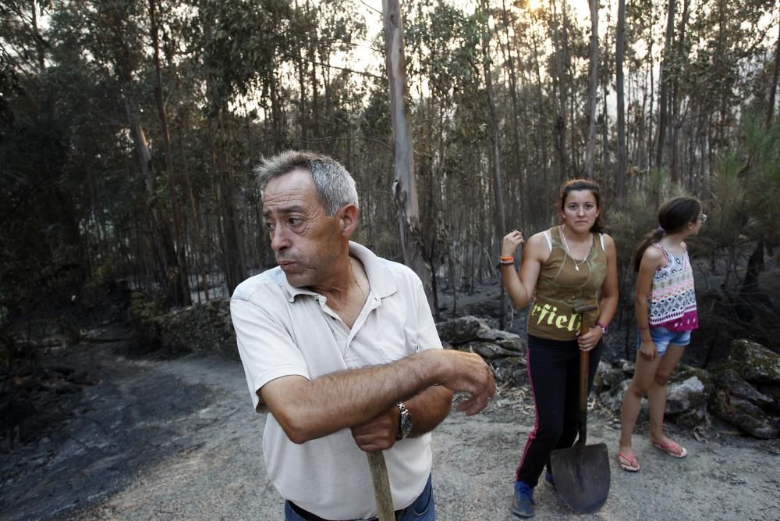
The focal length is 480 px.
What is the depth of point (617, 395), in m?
3.934
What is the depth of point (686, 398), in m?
3.539
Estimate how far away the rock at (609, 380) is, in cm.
416.8
